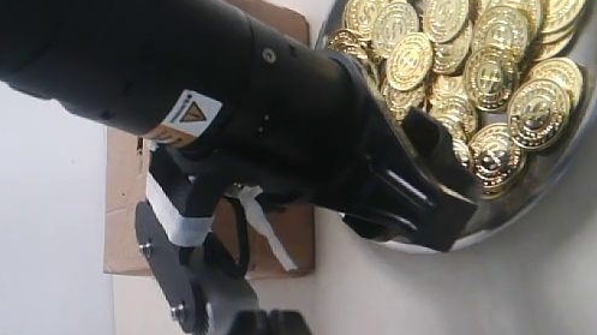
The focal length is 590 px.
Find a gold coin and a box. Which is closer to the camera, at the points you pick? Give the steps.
Gold coin: at (541, 106), depth ≈ 28.0 cm
Box: at (127, 150), depth ≈ 43.8 cm
Comparison: 28.0 < 43.8
Answer: gold coin
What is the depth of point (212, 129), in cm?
20.1
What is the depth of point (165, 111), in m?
0.188
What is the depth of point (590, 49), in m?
0.267
